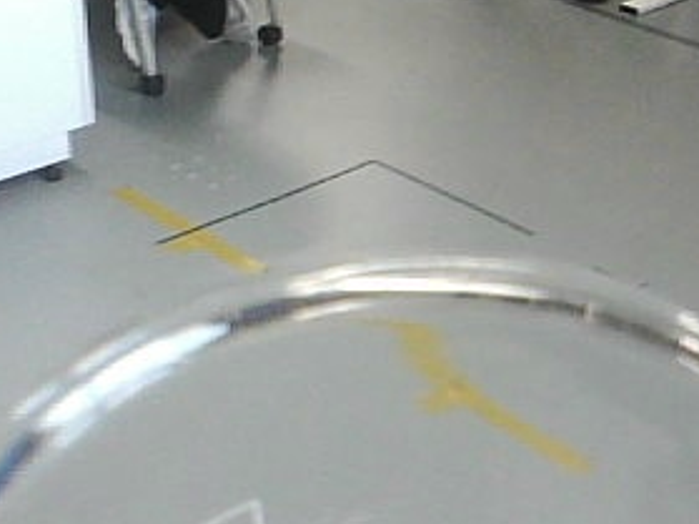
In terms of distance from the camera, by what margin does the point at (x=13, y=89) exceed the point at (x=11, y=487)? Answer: approximately 2.17 m
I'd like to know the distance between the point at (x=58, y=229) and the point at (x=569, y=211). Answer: approximately 0.95 m
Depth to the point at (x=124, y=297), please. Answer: approximately 2.06 m
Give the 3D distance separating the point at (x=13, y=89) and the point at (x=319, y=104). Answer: approximately 0.75 m
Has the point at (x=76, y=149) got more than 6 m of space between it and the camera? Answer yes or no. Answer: no
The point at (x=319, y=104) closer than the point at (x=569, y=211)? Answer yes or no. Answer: no
